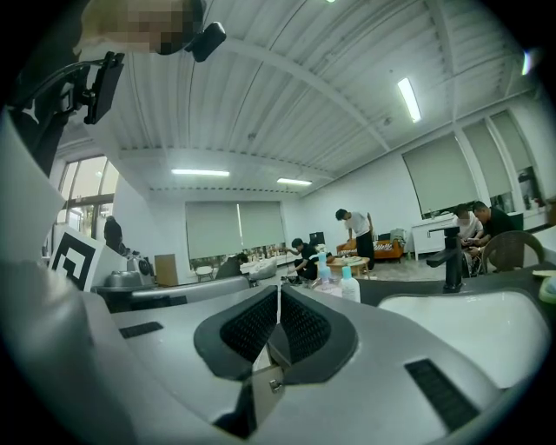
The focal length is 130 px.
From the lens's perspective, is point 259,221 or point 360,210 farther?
point 259,221

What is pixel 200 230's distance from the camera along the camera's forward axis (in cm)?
370.7

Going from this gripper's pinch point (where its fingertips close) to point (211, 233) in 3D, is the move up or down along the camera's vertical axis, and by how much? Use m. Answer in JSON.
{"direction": "down", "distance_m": 0.296}

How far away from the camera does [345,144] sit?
263.1 cm

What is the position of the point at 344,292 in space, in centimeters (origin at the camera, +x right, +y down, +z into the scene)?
(18.1, 19.6, 31.9)

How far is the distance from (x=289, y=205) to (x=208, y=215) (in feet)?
10.356

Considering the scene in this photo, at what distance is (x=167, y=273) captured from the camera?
111.93 inches

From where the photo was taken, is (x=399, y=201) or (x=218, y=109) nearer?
(x=218, y=109)

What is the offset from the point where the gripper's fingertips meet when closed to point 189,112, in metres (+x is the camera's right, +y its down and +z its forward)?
(-1.258, -1.604, 1.197)

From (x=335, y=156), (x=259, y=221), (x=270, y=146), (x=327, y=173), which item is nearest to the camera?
(x=270, y=146)

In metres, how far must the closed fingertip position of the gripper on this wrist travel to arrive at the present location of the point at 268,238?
4.763

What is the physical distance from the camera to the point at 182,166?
2300 mm

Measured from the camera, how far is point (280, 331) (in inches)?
11.41

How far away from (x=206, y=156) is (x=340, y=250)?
4.090m

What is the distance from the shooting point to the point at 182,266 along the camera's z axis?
3.189 meters

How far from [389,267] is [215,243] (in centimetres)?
467.5

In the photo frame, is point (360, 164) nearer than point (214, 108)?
No

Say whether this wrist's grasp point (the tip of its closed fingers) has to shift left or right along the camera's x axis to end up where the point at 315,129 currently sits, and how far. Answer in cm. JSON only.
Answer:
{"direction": "right", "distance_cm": 69.0}

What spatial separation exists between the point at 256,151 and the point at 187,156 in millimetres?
1407

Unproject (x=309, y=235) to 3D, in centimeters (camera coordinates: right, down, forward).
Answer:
(117.6, 49.6, 500.6)

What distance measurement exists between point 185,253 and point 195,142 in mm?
3010

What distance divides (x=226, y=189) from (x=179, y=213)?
1675mm

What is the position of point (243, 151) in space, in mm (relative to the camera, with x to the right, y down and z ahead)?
(-746, -1476, 2489)

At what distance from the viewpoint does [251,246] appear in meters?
4.457

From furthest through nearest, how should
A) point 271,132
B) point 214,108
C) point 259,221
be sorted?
point 259,221
point 271,132
point 214,108

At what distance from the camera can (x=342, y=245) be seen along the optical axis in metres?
3.638

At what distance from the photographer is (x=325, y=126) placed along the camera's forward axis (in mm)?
2055
